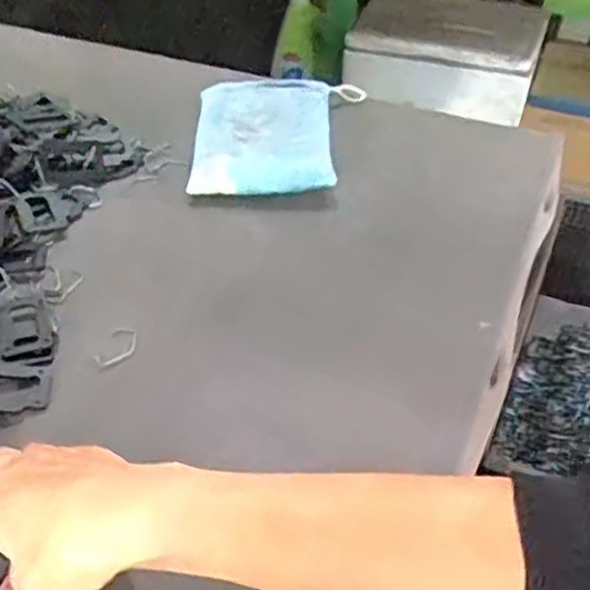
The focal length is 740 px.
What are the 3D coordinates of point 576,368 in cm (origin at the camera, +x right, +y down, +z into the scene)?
(25.9, 6.8, 69.5)

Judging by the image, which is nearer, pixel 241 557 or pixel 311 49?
pixel 241 557

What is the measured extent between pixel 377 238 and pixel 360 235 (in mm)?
14

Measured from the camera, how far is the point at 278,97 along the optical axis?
69.3 cm

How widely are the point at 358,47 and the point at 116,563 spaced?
1510mm

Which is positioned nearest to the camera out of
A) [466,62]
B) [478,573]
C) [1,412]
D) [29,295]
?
[478,573]

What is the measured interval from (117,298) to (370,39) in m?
1.246

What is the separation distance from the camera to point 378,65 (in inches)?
66.72

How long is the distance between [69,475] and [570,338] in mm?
580

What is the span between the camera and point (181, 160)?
65.4 cm

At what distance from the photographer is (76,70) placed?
2.538 ft

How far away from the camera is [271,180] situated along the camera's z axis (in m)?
0.612

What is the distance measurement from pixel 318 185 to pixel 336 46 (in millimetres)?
1149

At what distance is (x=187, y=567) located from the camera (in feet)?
0.952

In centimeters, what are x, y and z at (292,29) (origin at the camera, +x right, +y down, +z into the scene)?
(-0.7, -61.8, 178.8)

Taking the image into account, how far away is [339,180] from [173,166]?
0.474 ft

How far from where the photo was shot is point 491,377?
491 mm

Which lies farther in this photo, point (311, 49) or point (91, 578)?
point (311, 49)

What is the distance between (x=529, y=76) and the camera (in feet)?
5.308

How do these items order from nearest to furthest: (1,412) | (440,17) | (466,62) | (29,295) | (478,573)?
(478,573) → (1,412) → (29,295) → (466,62) → (440,17)

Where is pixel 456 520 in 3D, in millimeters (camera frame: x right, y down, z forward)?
(62, 87, 284)

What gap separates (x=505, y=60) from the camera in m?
1.613

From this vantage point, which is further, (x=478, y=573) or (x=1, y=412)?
(x=1, y=412)
